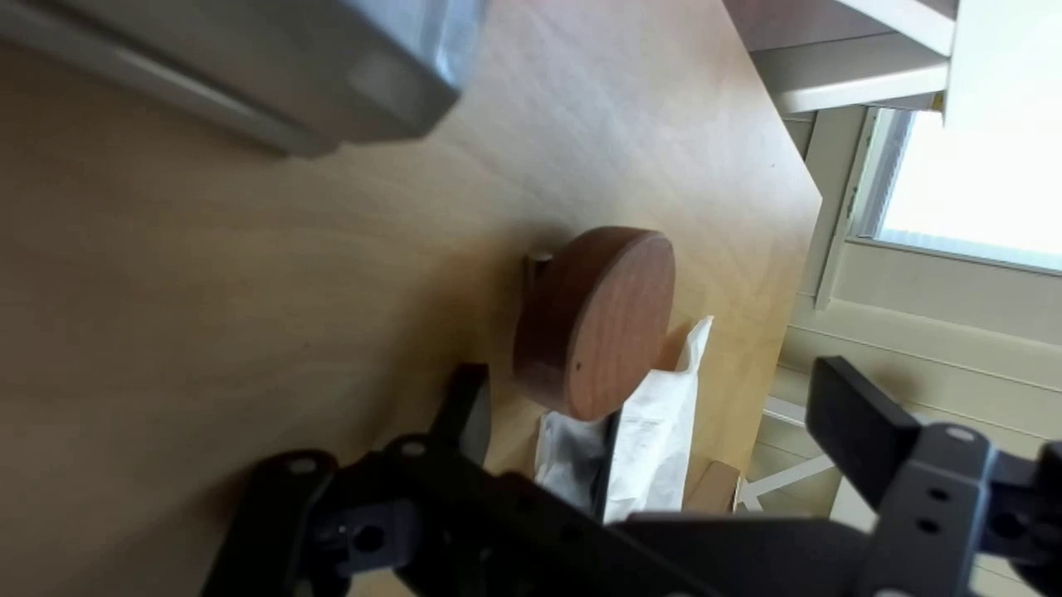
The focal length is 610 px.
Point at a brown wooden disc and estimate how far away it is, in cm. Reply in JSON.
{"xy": [591, 328], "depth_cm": 15.6}
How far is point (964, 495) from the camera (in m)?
0.090
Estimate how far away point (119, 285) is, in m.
0.085
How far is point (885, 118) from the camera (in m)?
1.110
